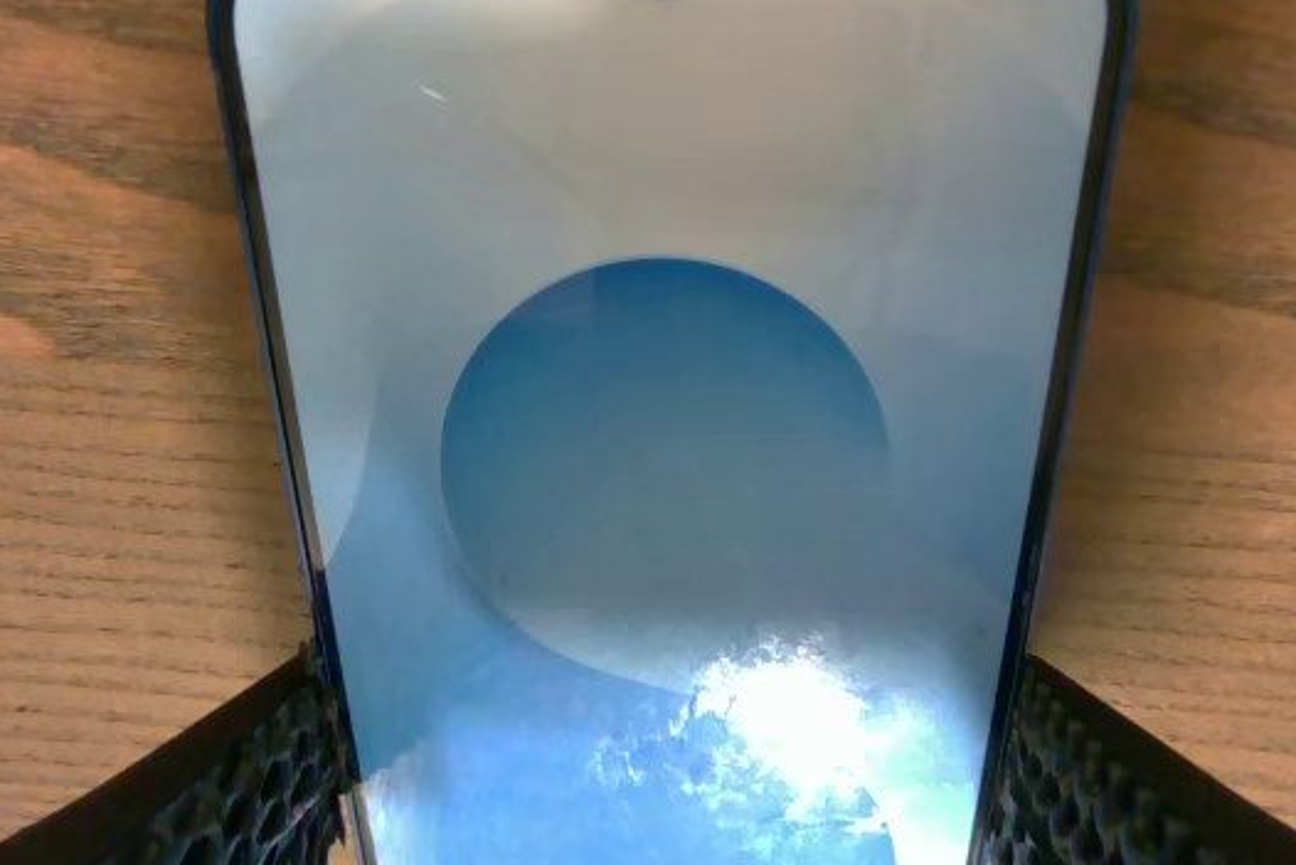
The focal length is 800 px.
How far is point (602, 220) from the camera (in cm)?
6.9
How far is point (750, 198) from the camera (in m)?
0.068
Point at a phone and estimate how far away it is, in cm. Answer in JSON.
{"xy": [671, 220], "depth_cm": 6.9}
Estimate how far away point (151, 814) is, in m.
0.062
